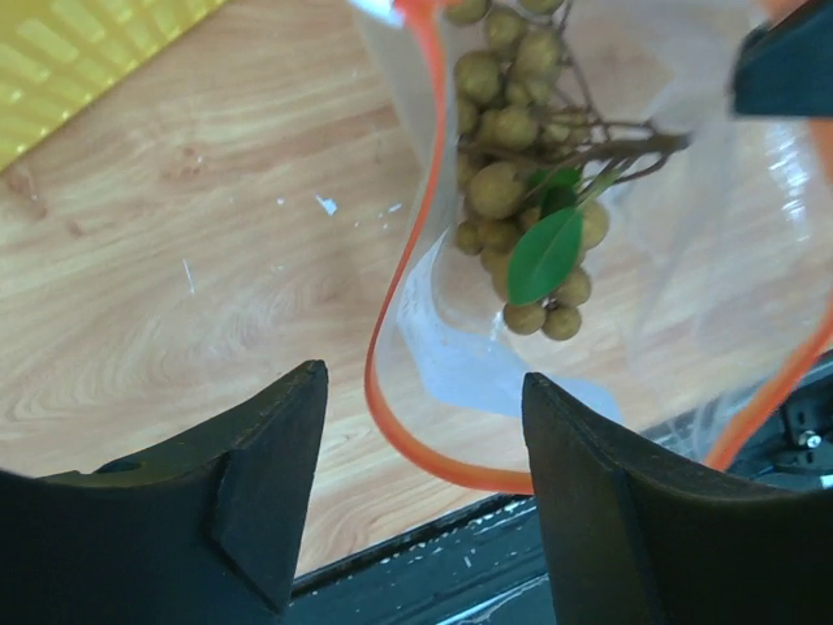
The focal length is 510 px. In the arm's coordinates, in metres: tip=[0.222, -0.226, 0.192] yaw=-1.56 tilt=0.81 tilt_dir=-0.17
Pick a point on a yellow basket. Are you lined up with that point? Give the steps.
Yellow basket: pixel (65, 48)
Going straight down, the gripper lands at: (372, 321)
Gap right in the image ≈ -0.137 m
Gap up in the image ≈ 0.121 m
Image right, in the arm's axes = (cos(yaw), sin(yaw)) = (cos(-1.56), sin(-1.56)) = (0.011, -1.000)
Image up, in the arm's axes = (-sin(yaw), cos(yaw)) = (1.000, 0.011)
Move = gap right × image right + gap up × image up = -0.137 × (0.011, -1.000) + 0.121 × (1.000, 0.011) = (0.119, 0.138) m
Target = tip + move = (0.222, -0.226) + (0.119, 0.138) = (0.341, -0.088) m
Length of the move = √(0.119² + 0.138²) = 0.182 m
Lined up (within 0.02 m)? 0.182 ≥ 0.02, so no
